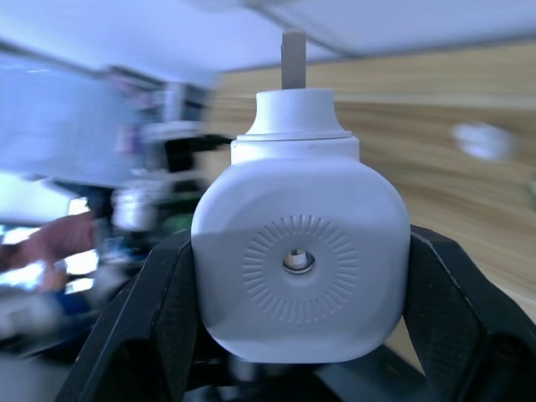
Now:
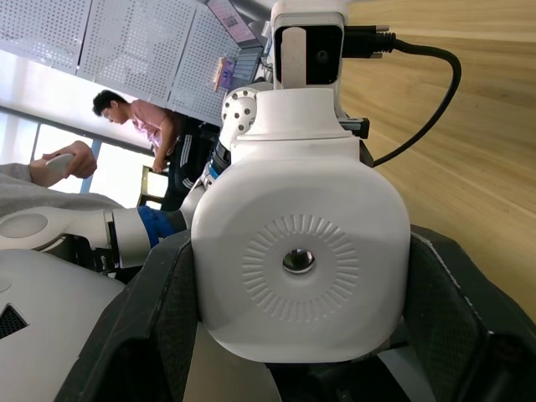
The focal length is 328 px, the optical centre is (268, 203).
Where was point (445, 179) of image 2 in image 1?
hidden
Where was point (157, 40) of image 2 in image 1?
[53, 119]
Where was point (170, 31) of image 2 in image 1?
[65, 109]
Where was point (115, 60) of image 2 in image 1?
[7, 144]
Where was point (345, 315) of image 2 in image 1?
moved
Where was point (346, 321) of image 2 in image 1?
moved
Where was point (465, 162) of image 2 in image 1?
hidden
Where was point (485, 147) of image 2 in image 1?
hidden
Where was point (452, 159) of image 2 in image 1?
hidden
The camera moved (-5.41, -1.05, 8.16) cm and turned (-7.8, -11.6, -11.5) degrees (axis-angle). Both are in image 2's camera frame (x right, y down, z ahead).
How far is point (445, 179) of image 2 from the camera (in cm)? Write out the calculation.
Same point in image 1: hidden, so can't triangulate
Depth by eye ≈ 34.5 cm
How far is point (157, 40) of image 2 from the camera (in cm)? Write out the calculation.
Same point in image 1: (53, 119)
Lens distortion: small
Corrected for the turn = (53, 119) rotated by (7.8, 11.6, 11.5) degrees = (153, 47)
Parallax in y = 47 − 40 = 7 px, too small to triangulate
Depth by eye ≈ 133.6 cm
